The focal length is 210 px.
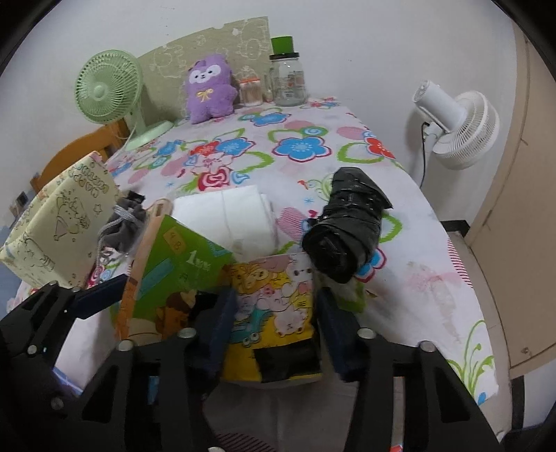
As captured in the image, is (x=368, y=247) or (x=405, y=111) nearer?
(x=368, y=247)

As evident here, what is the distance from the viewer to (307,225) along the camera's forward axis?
175 mm

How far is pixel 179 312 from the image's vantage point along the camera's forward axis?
0.328ft

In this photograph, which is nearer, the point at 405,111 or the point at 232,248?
the point at 232,248

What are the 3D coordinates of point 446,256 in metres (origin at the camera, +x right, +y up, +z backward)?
(0.139, -0.015, -0.134)

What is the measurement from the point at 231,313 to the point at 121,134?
2.685ft

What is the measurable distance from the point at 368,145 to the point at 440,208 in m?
0.91

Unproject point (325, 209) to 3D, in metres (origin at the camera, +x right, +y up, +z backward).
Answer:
(0.037, 0.022, -0.159)

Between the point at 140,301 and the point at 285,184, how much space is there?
178 mm

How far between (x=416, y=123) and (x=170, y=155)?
0.78 meters

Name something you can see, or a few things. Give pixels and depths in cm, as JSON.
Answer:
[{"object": "yellow cartoon pack", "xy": [275, 313], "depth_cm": 10.6}, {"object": "table", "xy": [417, 285], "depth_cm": 12.5}]

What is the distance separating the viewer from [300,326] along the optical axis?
0.10m

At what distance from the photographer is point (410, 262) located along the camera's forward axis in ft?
0.45

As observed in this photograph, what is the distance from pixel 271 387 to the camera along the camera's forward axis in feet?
0.31

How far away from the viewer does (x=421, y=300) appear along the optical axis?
117 mm

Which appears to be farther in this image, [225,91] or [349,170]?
[225,91]

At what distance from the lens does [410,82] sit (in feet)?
1.50

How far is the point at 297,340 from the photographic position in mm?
95
